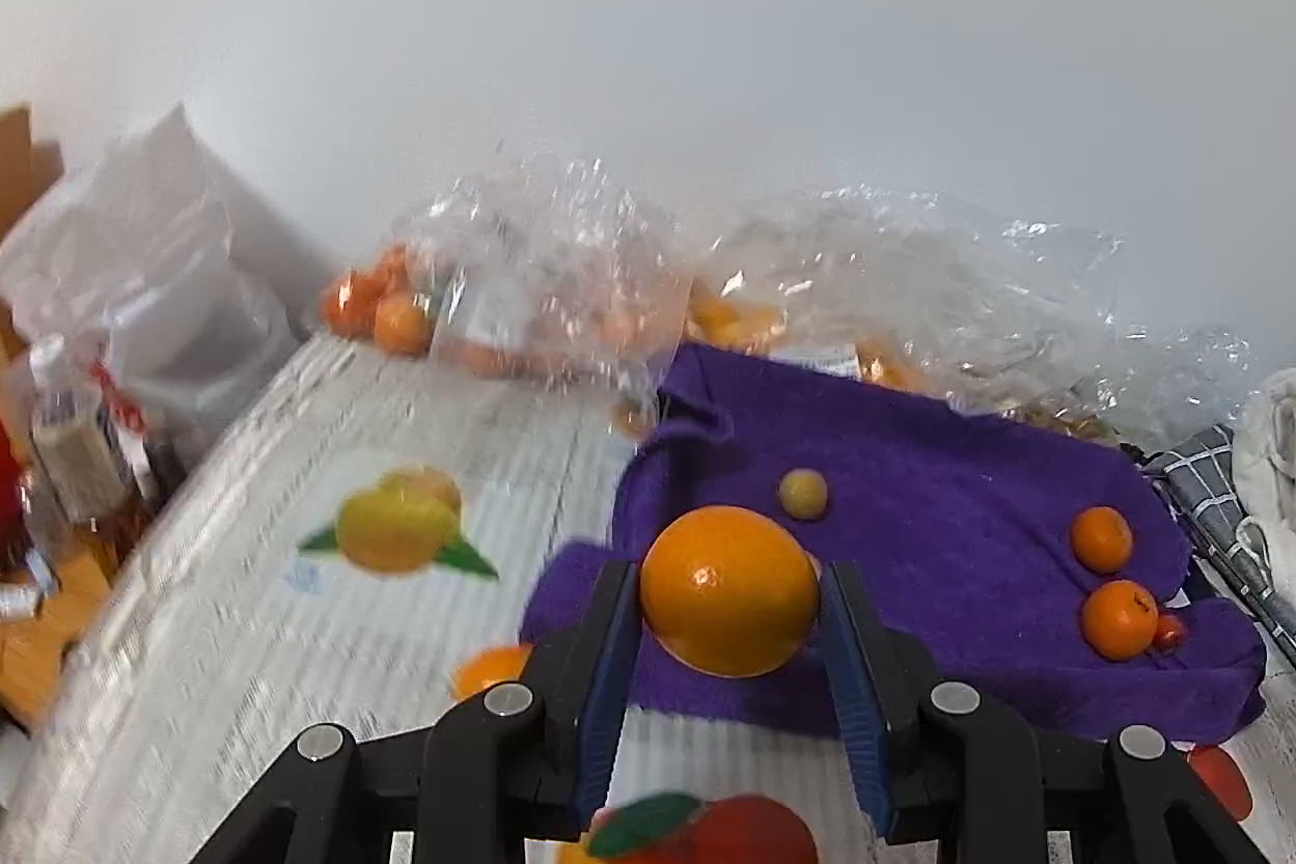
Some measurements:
What sign is the purple towel at (955,512)'s horizontal offset from centre if leftward counts as positive, positive or negative?
=> negative
Laying a cloth over one half of the frame, left or right, which half leaves the oval orange fruit at (1099,536) covered?
=> right
Relative to the oval orange fruit at (1099,536), does the smooth orange fruit at (729,592) belong to the foreground or the background of the shot?
=> the foreground
Would the lens need a longer focus distance for the smooth orange fruit at (729,592) than for the oval orange fruit at (1099,536)?
=> no
